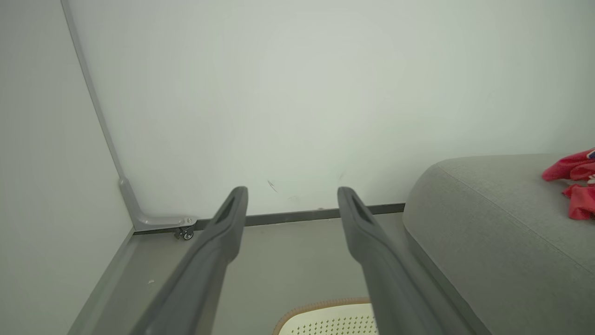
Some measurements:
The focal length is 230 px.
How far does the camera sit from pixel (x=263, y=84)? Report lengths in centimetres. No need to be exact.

70 centimetres from the camera.

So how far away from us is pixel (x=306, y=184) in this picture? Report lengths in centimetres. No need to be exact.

Approximately 89 centimetres.

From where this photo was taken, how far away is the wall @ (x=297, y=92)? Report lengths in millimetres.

Approximately 727 millimetres.

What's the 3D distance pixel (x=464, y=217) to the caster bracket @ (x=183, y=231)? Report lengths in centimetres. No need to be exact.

My estimate is 89 centimetres.

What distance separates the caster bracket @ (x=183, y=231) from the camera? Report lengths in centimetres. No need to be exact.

The caster bracket @ (x=183, y=231) sits about 84 centimetres away.

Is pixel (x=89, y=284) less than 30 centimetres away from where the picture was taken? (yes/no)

No

